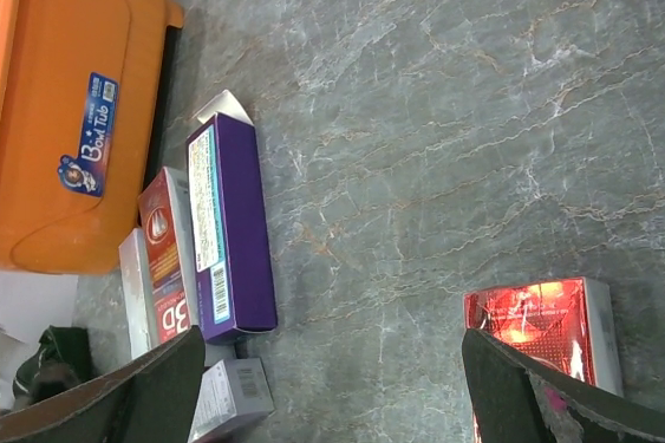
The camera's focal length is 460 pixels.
To set a sponge in the opposite half of the image from the purple carton seen at <232, 252>, should the robot put it in the left or right half?
right
Would you need to subtract from the purple carton seen at <232, 252>'s x-coordinate to reach the centre's x?
no
